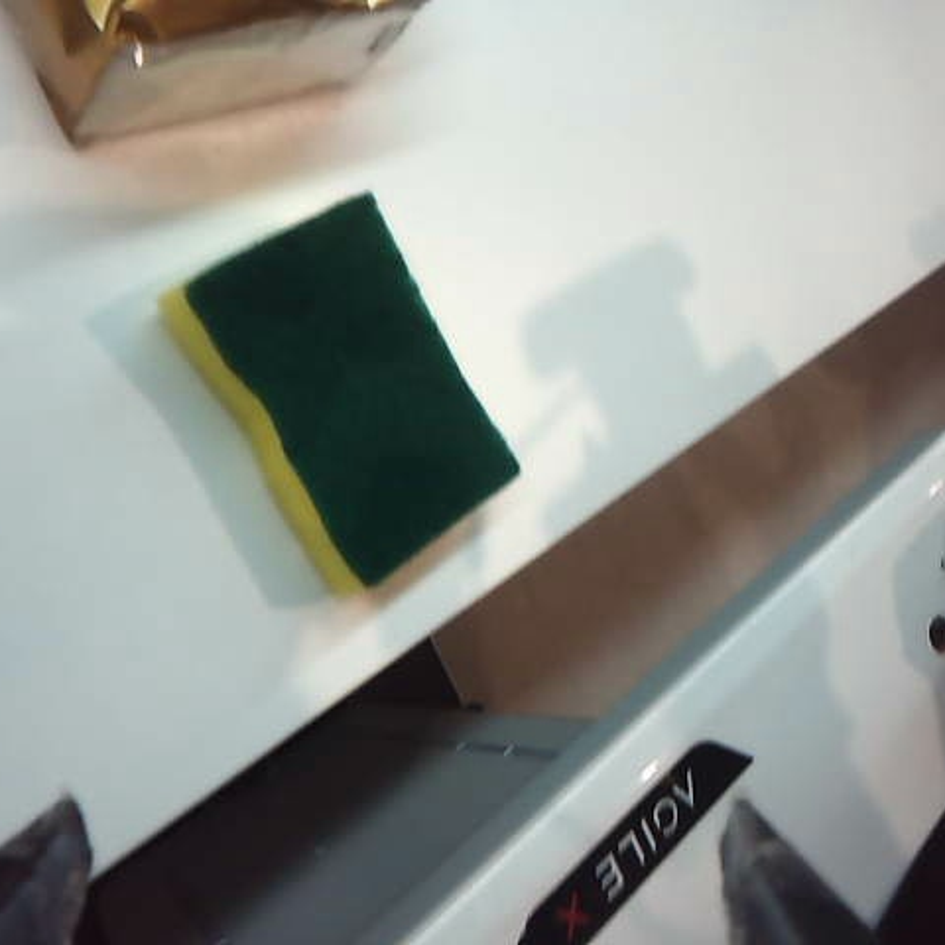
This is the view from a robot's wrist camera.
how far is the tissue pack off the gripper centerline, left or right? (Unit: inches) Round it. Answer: left by 3
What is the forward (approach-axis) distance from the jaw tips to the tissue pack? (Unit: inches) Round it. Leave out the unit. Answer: 8
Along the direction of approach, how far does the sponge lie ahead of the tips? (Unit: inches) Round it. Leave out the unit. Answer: 7
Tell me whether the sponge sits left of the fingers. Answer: Yes
